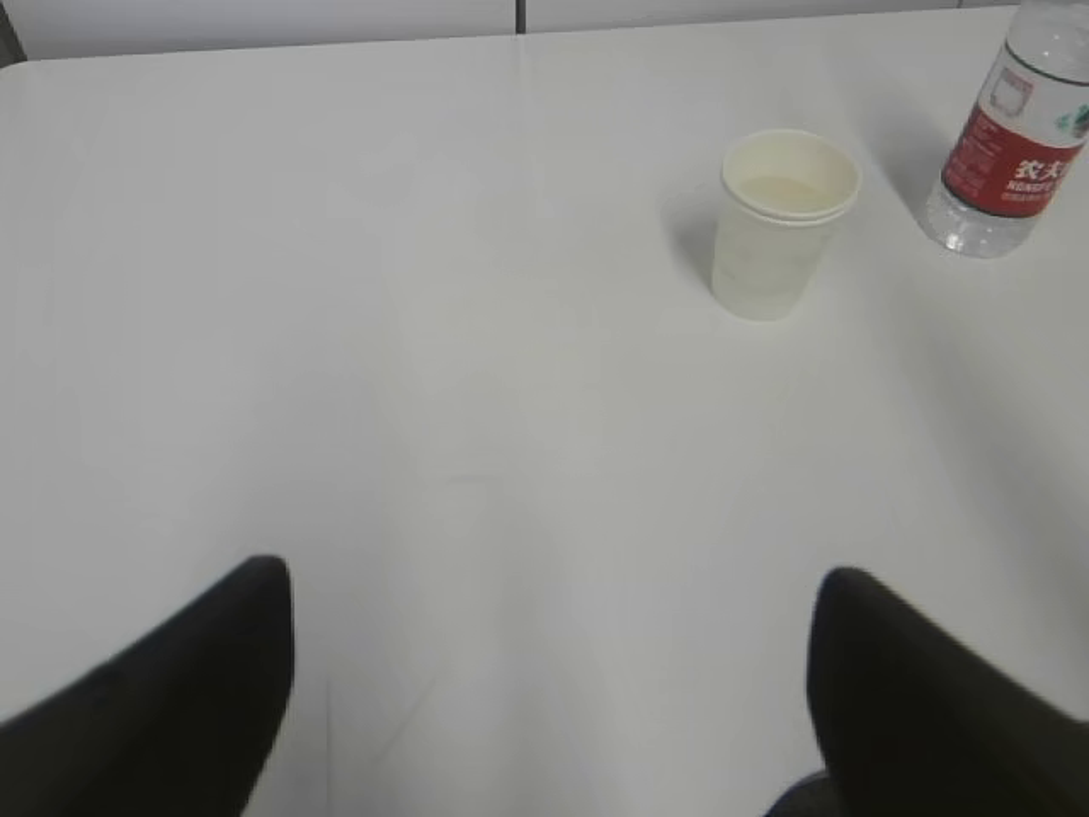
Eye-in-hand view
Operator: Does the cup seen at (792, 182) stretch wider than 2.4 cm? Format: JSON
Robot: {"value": true}
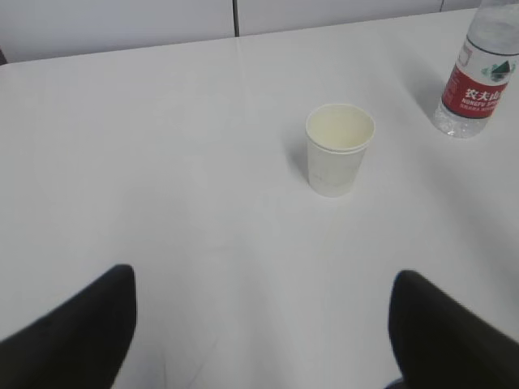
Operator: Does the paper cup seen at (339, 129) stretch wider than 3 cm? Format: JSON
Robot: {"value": true}
